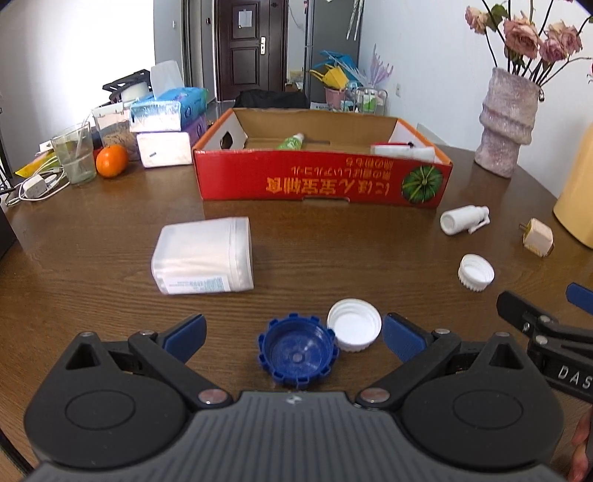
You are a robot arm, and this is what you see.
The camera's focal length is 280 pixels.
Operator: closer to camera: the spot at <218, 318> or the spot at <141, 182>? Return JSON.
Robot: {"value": "spot at <218, 318>"}
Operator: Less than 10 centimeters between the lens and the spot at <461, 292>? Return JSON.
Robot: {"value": false}
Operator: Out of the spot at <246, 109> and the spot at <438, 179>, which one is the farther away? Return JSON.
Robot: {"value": "spot at <246, 109>"}
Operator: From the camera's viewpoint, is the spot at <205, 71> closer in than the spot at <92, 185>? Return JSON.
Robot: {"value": false}
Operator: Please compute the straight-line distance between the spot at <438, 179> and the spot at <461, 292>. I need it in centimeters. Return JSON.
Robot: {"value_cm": 15.7}
